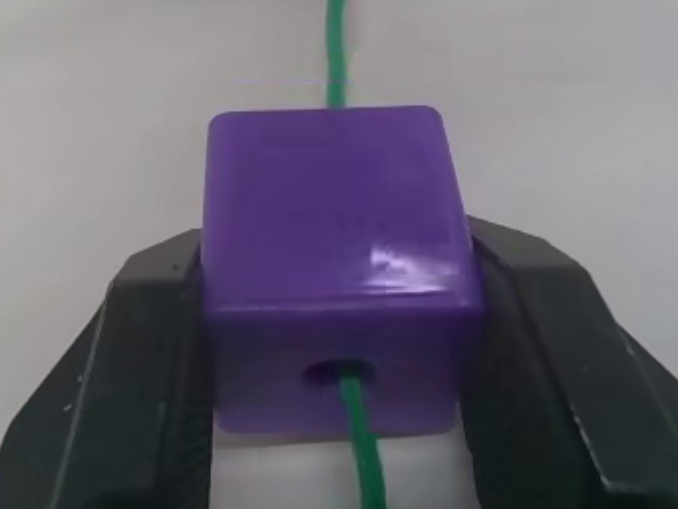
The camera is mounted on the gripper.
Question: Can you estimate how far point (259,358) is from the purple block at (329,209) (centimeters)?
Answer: About 1.7 cm

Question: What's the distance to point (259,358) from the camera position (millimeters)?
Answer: About 84 mm

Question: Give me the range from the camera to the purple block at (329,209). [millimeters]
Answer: About 83 mm

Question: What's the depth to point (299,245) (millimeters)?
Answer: About 81 mm

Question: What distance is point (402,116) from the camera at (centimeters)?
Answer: About 9.0 cm

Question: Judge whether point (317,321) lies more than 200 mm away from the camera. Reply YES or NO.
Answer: NO

